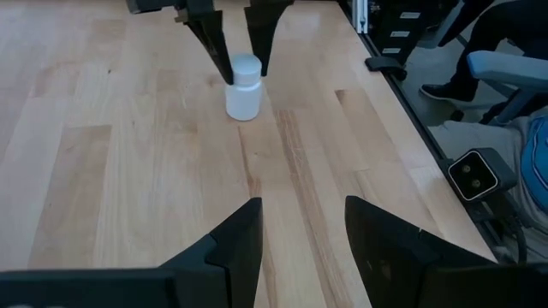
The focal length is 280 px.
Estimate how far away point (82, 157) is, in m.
0.282
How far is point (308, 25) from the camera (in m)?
0.480
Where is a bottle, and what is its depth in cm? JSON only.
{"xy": [244, 92], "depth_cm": 30.4}
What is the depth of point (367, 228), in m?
0.083
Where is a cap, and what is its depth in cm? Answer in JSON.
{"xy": [246, 64], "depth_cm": 29.0}
